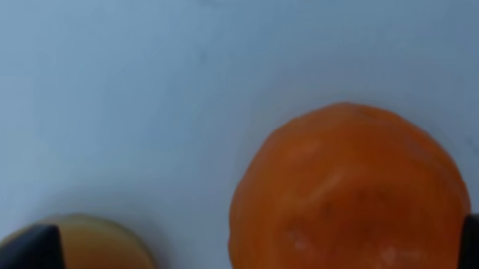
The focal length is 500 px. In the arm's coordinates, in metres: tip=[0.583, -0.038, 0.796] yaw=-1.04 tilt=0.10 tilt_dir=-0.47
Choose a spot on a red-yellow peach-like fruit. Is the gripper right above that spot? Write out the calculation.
Red-yellow peach-like fruit: at (97, 265)
Spot straight below the gripper: (252, 196)
Gap right in the picture ≈ -0.049 m
Gap up in the picture ≈ -0.028 m
Picture right, in the arm's axes = (cos(yaw), sin(yaw)) = (cos(-1.04), sin(-1.04)) = (0.506, -0.862)
Picture up, in the arm's axes = (-sin(yaw), cos(yaw)) = (0.862, 0.506)
Move = gap right × picture right + gap up × picture up = -0.049 × (0.506, -0.862) + (-0.028) × (0.862, 0.506) = (-0.049, 0.028) m
Target = tip + move = (0.583, -0.038) + (-0.049, 0.028) = (0.534, -0.010) m
Length of the move = √((-0.049)² + 0.028²) = 0.056 m
Lined up (within 0.02 m)? 0.056 ≥ 0.02, so no
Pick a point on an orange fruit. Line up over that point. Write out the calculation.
Orange fruit: at (351, 206)
Spot straight below the gripper: (252, 196)
Gap right in the picture ≈ 0.024 m
Gap up in the picture ≈ 0.005 m (measured in the arm's xy plane; from this camera angle, the point appears below the landing spot)
Picture right, in the arm's axes = (cos(yaw), sin(yaw)) = (cos(-1.04), sin(-1.04)) = (0.506, -0.862)
Picture up, in the arm's axes = (-sin(yaw), cos(yaw)) = (0.862, 0.506)
Move = gap right × picture right + gap up × picture up = 0.024 × (0.506, -0.862) + 0.005 × (0.862, 0.506) = (0.016, -0.018) m
Target = tip + move = (0.583, -0.038) + (0.016, -0.018) = (0.599, -0.056) m
Length of the move = √(0.016² + (-0.018)²) = 0.024 m
Lined up before moving (within 0.02 m)? 0.024 ≥ 0.02, so no
